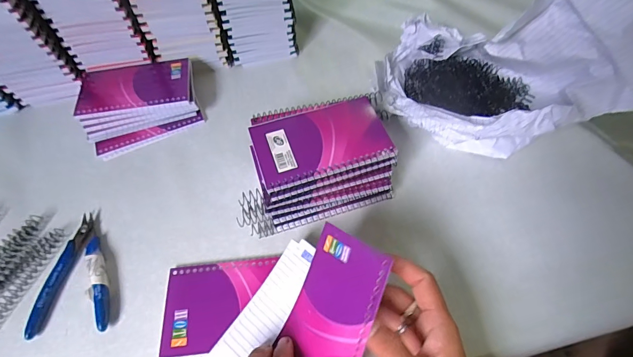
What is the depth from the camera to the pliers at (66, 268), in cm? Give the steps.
Opposite edges: (95, 219), (24, 338)
True span across the line of sight ≈ 13.5 cm
Span in the image = sqrt((95 - 24)^2 + (338 - 219)^2) = 139 px
Focal length ≈ 360 px
Distance = focal length * true span / span in the image = 360 * 13.5 / 139 = 35.0 cm
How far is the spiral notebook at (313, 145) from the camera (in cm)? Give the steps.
Opposite edges: (256, 160), (381, 123)
True span across the line of sight ≈ 13.0 cm
Span in the image = sqrt((381 - 256)^2 + (160 - 123)^2) = 130 px
Distance = focal length * true span / span in the image = 360 * 13.0 / 130 = 36.0 cm
